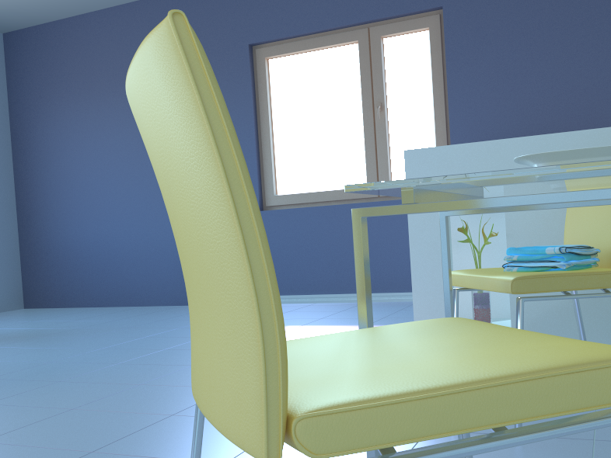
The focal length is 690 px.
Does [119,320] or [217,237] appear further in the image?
[119,320]

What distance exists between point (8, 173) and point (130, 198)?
133cm

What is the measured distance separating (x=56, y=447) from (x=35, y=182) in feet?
15.8

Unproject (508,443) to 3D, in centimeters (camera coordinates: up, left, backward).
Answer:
(-19, -18, -61)

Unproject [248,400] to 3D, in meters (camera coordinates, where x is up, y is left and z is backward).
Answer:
(-0.14, 0.05, -0.58)

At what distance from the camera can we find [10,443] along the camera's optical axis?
1.84 meters

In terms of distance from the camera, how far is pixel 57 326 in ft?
15.2

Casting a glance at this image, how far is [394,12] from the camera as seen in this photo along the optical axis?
481 centimetres

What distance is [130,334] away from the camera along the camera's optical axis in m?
3.99

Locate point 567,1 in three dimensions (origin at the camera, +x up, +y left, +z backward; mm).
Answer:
(1417, -1626, -4363)

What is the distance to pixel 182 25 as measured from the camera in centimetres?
55

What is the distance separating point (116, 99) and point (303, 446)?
5584mm

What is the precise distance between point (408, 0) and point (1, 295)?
4.20 meters

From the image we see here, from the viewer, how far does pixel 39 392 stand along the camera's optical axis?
8.19 ft

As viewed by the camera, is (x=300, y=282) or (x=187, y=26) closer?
(x=187, y=26)

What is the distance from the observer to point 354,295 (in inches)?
195

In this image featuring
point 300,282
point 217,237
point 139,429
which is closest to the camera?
point 217,237

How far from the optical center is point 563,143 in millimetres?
2321

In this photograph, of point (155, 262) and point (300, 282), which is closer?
point (300, 282)

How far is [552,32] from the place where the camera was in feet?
14.4

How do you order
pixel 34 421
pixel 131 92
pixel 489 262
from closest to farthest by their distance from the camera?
pixel 131 92, pixel 34 421, pixel 489 262

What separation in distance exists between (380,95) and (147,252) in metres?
2.30

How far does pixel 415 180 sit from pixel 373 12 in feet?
13.4
